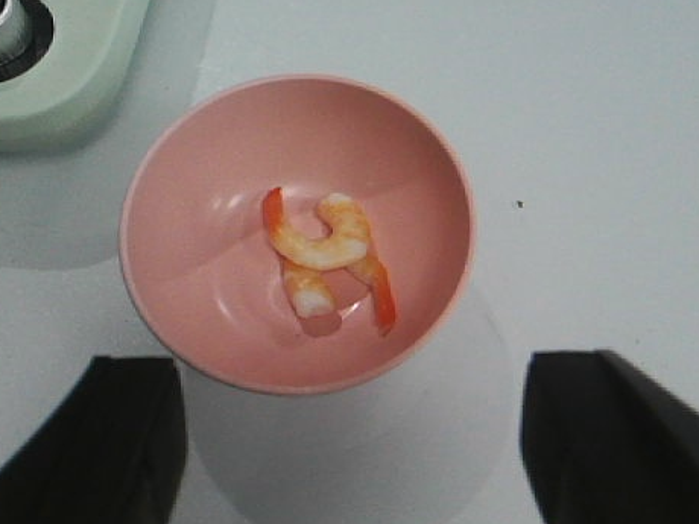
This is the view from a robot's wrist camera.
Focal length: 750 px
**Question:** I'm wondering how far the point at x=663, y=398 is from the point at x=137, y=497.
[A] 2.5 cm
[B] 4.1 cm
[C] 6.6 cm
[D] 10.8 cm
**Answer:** C

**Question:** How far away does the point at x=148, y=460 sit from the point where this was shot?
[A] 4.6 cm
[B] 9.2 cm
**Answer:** B

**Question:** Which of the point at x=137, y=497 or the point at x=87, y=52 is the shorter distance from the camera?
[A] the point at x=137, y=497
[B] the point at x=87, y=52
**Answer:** A

